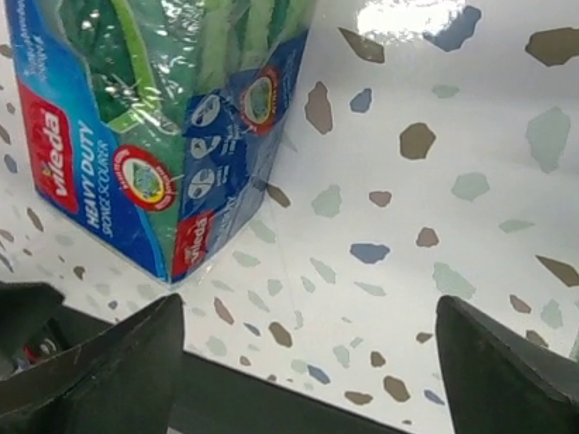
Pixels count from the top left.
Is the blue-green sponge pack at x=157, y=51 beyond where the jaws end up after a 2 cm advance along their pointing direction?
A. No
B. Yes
B. Yes
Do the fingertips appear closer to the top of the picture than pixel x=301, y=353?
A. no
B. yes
B. yes
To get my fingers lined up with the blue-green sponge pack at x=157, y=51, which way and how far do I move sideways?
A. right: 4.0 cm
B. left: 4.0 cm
B. left: 4.0 cm
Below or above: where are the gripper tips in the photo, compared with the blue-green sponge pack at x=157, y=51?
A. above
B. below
B. below
